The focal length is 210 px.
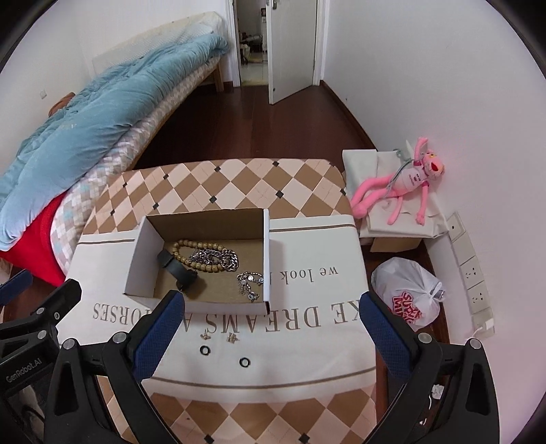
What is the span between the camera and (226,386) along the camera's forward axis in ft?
0.684

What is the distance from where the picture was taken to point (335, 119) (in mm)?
1427

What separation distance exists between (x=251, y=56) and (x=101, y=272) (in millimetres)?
4299

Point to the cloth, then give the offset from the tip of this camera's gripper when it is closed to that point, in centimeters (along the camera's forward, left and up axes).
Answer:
[307, 324], offset (12.4, -4.6, -8.3)

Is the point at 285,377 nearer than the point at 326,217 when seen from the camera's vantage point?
Yes

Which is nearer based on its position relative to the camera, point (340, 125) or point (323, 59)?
point (340, 125)

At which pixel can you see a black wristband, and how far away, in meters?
(177, 268), 0.246 meters

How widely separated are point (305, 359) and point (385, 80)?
1.227 m

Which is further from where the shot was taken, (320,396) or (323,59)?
(323,59)

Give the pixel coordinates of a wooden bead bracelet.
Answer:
[190,248]

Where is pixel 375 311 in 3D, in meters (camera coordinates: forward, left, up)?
(0.086, -0.049, -0.037)

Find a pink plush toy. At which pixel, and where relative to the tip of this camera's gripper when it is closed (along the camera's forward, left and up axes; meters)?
[406,184], offset (0.521, -0.498, 0.215)

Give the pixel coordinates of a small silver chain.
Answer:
(247, 278)

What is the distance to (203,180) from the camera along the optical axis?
0.399m

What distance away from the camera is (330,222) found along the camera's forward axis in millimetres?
339

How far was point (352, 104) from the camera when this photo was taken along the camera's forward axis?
1.267m

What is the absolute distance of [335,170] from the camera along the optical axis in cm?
41.1

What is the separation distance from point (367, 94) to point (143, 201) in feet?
4.395

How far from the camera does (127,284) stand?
0.692ft

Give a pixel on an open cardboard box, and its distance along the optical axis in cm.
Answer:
(143, 263), 25.2 cm

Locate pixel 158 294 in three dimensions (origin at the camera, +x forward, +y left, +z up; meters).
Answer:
(0.273, 0.169, -0.092)

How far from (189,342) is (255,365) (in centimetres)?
9.4

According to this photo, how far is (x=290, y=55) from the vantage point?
4.301 feet
